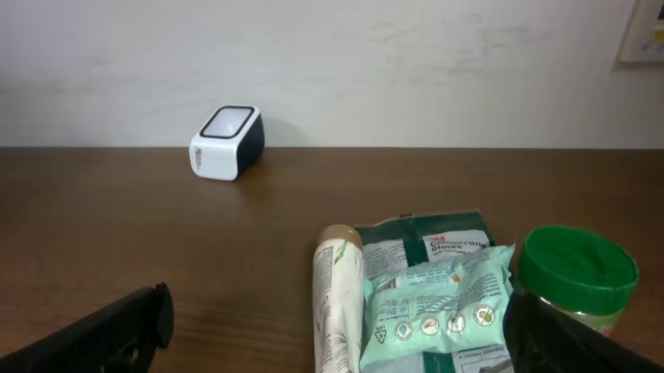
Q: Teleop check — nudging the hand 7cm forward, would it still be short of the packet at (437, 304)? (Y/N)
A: Y
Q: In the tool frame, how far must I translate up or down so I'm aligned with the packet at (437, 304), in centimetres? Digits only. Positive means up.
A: -10
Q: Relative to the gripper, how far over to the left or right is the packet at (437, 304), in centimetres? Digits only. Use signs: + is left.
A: -8
